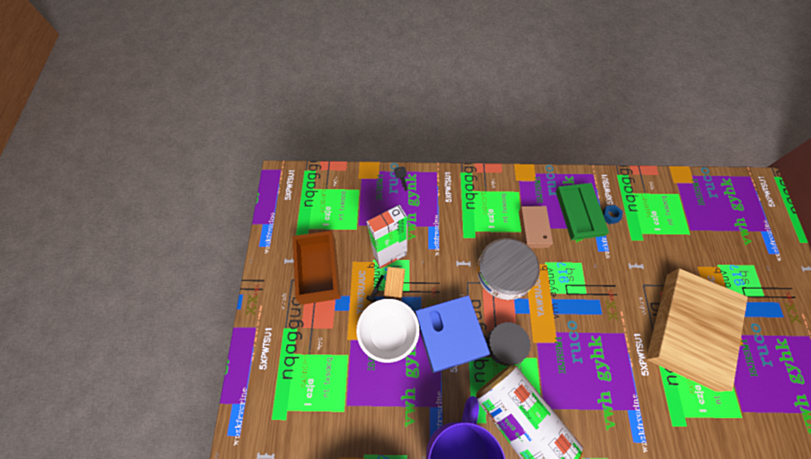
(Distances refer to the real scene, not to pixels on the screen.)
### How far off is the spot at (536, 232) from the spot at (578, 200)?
9.8 centimeters

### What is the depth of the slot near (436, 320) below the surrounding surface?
1.5 centimeters

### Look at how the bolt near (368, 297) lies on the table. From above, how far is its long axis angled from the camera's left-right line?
65 degrees

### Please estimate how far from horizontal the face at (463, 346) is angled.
0 degrees

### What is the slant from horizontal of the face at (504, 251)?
0 degrees

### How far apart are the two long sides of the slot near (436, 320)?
1.4 centimeters

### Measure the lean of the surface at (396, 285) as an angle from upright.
90 degrees

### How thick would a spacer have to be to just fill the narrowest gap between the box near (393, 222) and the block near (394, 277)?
1.0 centimeters

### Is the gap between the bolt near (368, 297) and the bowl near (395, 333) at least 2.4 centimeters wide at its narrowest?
no

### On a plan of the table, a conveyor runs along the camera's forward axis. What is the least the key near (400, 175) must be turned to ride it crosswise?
76 degrees

